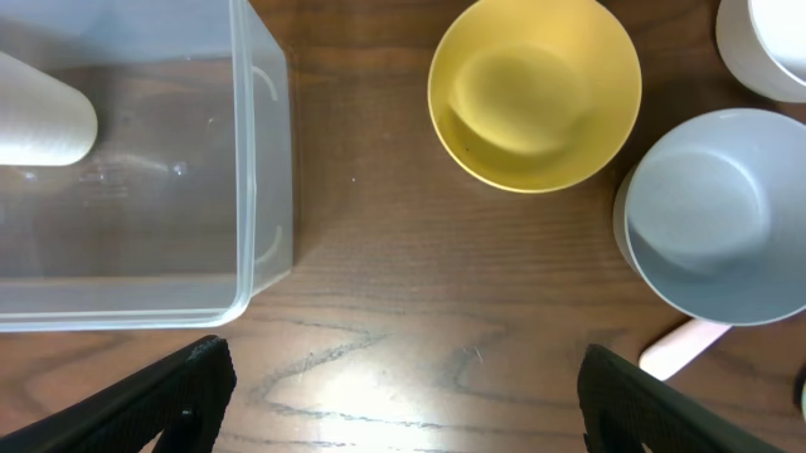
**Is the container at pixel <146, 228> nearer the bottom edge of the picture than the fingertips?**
No

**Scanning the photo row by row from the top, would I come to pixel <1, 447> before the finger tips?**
No

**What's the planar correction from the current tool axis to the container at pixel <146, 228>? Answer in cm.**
18.7 cm to the left, then 5.5 cm down

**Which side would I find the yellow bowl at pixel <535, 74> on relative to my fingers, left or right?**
Right

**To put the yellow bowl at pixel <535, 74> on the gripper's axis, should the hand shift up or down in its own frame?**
Up

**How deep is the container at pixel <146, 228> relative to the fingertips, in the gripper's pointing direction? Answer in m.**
0.197 m

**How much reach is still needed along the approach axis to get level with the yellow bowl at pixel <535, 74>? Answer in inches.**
8.6 in

